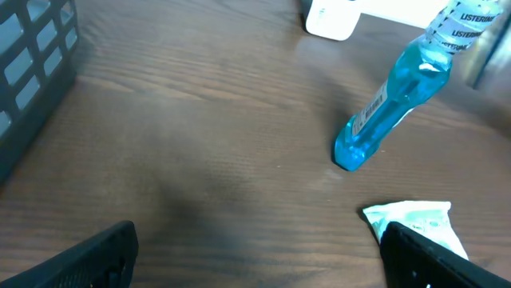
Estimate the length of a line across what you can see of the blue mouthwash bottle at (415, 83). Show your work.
Real size ≈ 3.8 cm
Edges: (393, 65), (432, 96)
Size in the image = √((432 - 393)² + (96 - 65)²) = 50 px
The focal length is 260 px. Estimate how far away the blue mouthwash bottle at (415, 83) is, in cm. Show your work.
Depth = focal length × real size / size in the image = 260 × 3.8 / 50 = 19.8 cm
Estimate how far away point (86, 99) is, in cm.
24.2
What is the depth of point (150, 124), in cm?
24.5
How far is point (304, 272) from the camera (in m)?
0.202
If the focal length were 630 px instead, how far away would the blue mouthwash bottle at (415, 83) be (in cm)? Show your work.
Depth = focal length × real size / size in the image = 630 × 3.8 / 50 = 47.9 cm
